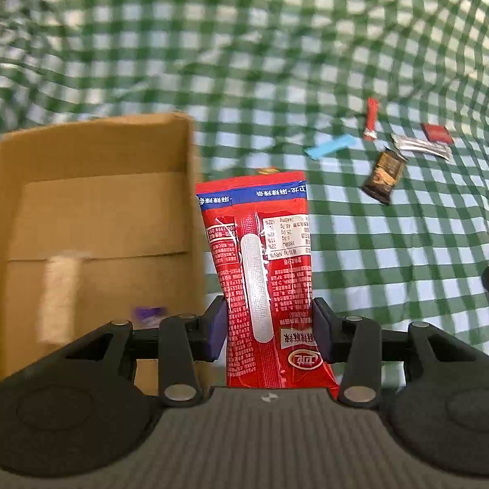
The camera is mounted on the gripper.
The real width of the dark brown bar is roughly 0.05 meters.
